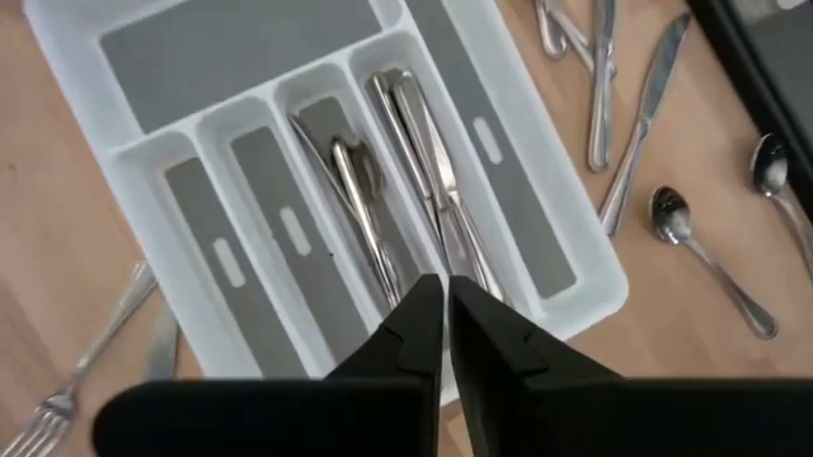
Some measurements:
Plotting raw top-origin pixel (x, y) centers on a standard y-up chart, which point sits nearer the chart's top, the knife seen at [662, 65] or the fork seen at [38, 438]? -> The fork.
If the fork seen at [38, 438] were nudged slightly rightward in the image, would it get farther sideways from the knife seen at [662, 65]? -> No.
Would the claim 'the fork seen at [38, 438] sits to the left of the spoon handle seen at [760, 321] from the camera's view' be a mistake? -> No.
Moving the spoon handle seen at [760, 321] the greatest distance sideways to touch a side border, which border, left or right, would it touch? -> Left.
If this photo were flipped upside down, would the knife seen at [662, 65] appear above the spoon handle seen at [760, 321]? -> No.
